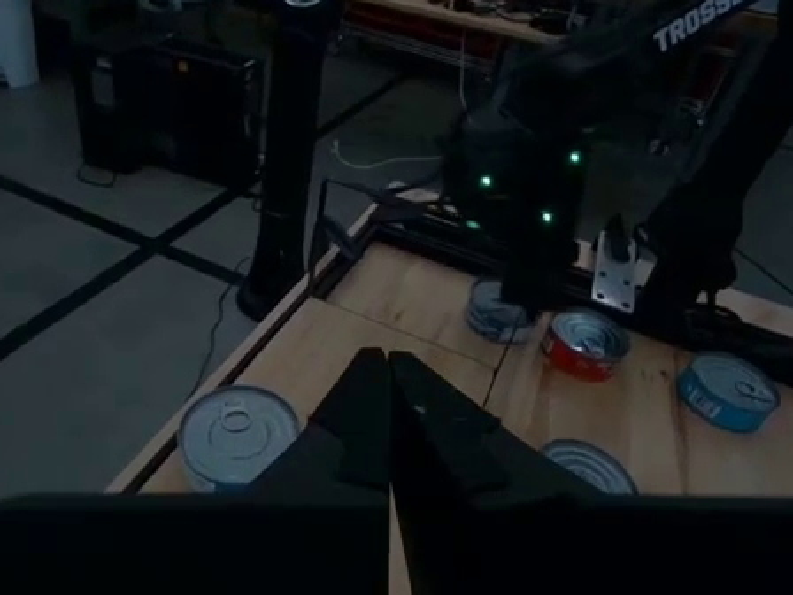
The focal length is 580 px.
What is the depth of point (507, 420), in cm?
54.7
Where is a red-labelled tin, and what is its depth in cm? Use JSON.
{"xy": [585, 346], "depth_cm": 60.7}
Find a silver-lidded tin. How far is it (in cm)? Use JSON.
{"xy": [239, 427], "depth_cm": 44.9}
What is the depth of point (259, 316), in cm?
191.2
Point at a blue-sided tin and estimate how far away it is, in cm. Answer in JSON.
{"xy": [731, 394], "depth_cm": 57.0}
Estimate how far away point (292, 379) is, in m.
0.552
